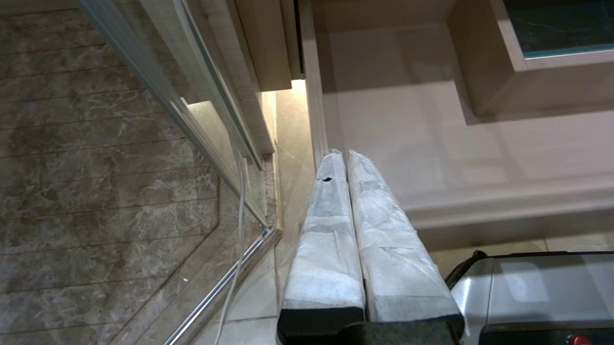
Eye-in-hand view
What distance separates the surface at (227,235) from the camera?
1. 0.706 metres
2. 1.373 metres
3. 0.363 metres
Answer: 1
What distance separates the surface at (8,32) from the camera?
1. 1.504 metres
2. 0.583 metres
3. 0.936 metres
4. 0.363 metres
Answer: 3
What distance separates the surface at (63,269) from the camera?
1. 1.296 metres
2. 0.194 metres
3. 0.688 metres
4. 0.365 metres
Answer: 3
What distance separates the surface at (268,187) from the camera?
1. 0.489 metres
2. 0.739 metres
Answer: 2
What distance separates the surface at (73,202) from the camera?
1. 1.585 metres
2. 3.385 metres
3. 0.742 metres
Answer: 3
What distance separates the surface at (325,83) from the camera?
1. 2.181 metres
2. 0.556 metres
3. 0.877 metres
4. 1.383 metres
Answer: 2
